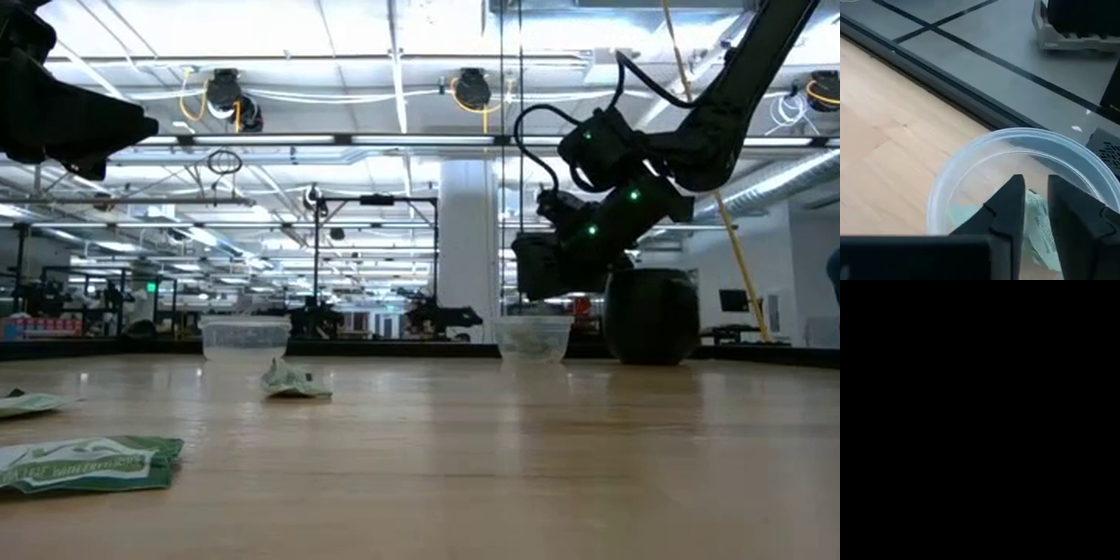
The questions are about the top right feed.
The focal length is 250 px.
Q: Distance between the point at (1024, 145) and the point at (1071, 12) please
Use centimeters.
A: 187.5 cm
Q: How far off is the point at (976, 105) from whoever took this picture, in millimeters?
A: 230 mm
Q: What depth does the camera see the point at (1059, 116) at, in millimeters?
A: 1437 mm
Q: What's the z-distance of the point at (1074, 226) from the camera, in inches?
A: 2.6 in
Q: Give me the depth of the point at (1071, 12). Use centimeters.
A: 168.6 cm
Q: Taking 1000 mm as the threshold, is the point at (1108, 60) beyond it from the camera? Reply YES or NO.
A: YES
